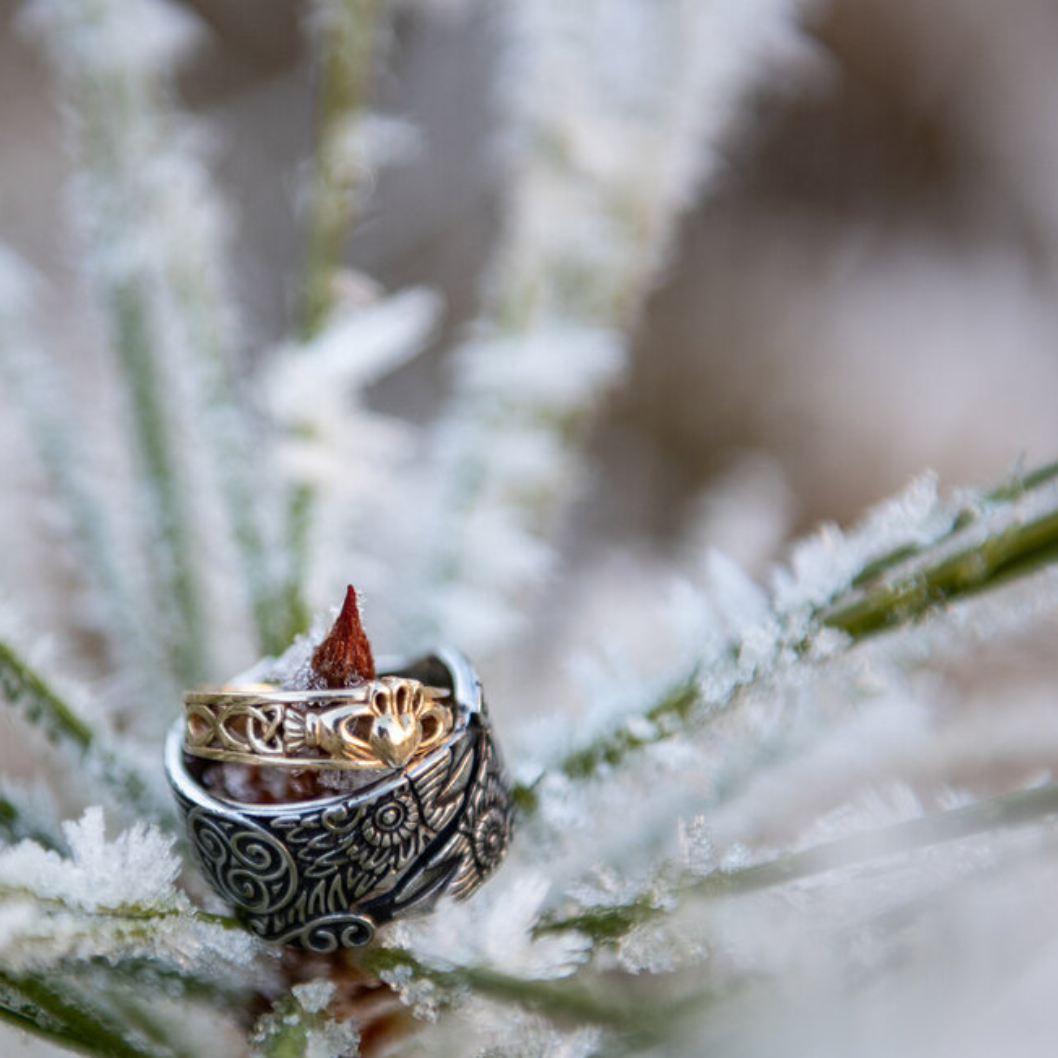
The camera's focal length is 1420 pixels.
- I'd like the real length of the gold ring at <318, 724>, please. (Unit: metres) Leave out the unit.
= 0.018
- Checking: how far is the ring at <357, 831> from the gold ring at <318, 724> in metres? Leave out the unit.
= 0.008
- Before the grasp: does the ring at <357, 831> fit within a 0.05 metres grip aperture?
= yes
